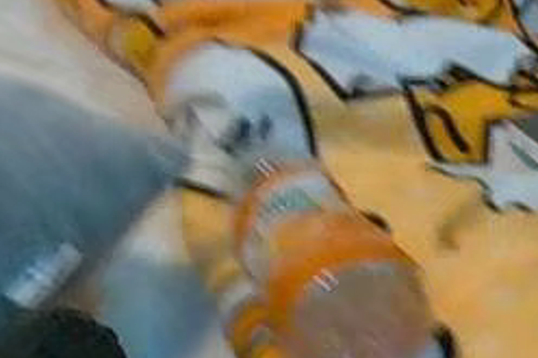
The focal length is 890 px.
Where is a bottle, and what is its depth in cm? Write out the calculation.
Position in the image: (348, 313)
Edge pixels: (259, 295), (395, 245)
Size in pixels = √((395 - 259)² + (295 - 245)²) = 145 px
True size ≈ 5.3 cm
Depth = focal length · true size / size in pixels = 890 · 5.3 / 145 = 32.5 cm
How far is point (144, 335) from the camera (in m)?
0.415
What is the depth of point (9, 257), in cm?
32.3
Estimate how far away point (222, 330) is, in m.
0.414
